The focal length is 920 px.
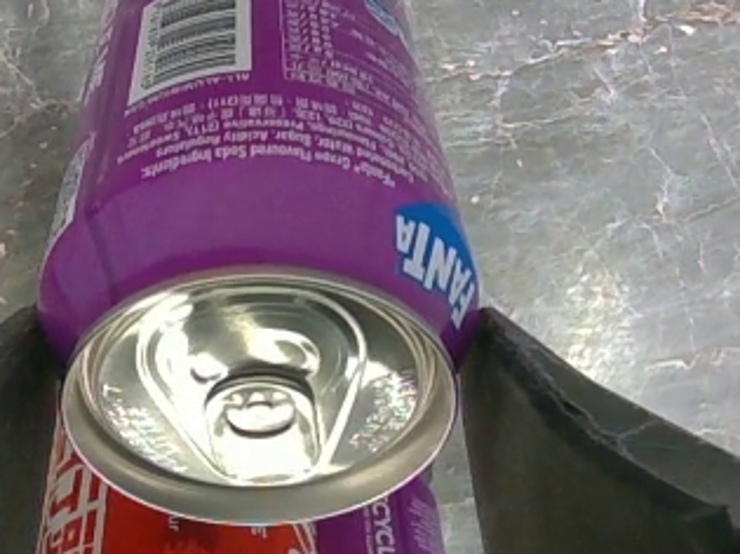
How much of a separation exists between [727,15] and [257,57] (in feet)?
0.453

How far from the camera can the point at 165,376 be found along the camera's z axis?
0.123 m

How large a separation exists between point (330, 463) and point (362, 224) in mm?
40

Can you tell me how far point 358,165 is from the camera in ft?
0.398

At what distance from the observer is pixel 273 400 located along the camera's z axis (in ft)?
0.413

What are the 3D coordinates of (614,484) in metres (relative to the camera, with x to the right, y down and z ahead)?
(0.022, 0.019, 0.086)

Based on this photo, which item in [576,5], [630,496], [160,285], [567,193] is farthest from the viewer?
[567,193]

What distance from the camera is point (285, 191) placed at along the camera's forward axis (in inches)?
4.53

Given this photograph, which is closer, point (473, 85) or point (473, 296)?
point (473, 296)

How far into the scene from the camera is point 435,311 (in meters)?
0.122

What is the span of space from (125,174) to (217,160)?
0.52 inches

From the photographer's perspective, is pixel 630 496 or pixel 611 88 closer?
pixel 630 496

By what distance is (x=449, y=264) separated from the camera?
12.6 centimetres

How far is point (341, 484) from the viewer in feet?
0.456

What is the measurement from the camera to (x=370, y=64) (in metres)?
0.140

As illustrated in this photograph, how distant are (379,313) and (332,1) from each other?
0.059 meters

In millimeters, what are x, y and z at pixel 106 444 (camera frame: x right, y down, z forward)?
(-38, 24, 129)

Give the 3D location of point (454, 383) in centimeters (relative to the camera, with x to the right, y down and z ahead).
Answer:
(1.1, 1.5, 12.9)

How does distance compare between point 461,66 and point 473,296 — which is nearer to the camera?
point 473,296

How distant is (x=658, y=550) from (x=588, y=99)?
0.570 feet

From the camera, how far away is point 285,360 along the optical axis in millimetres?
123

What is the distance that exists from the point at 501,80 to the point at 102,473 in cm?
14.1

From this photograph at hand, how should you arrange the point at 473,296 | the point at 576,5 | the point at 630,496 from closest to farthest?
the point at 630,496
the point at 473,296
the point at 576,5
